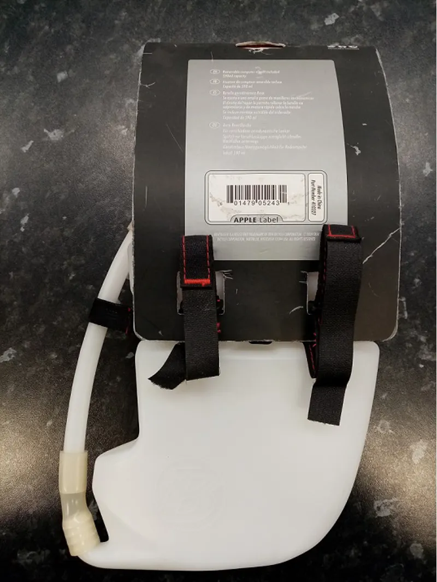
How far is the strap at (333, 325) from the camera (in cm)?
22.6
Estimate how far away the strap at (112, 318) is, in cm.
26.5
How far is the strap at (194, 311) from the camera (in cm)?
23.1
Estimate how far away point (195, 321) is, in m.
0.212
